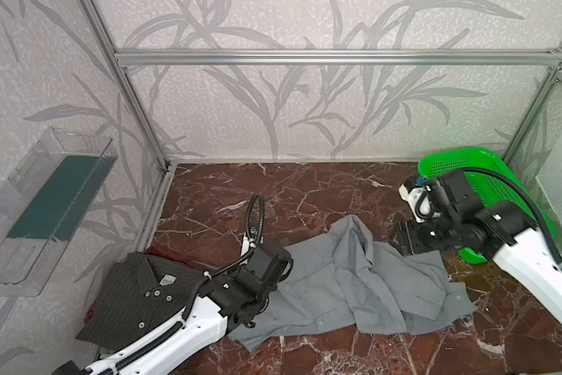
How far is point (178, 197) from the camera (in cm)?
115.1
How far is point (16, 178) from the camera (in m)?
0.684
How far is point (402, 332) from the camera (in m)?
0.861
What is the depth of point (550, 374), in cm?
56.6
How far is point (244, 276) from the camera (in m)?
0.634
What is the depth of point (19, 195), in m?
0.690
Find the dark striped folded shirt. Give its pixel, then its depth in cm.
(136, 283), 88.7 cm
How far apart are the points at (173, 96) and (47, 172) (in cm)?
43.2
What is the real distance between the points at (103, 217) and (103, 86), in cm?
35.1
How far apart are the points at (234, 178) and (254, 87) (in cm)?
31.1
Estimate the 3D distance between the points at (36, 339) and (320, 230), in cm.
69.7
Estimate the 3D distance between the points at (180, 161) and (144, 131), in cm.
17.6
